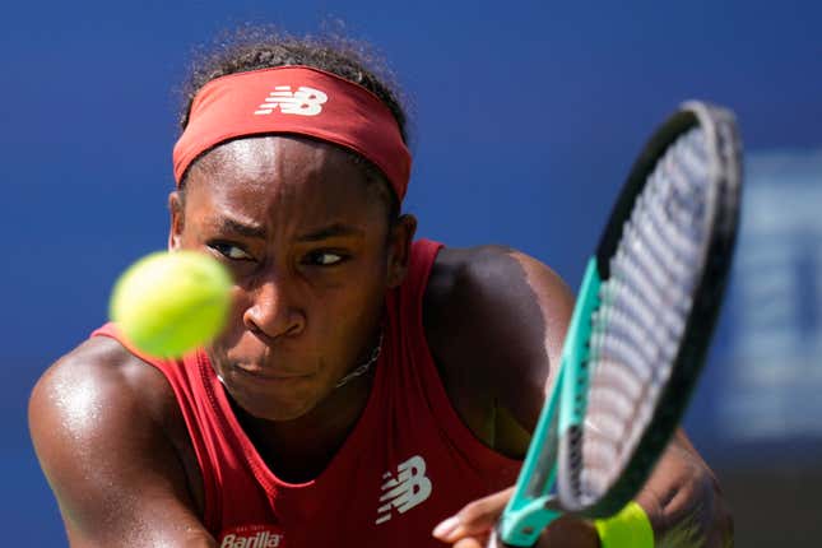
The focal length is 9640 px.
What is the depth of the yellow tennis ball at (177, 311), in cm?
663.2
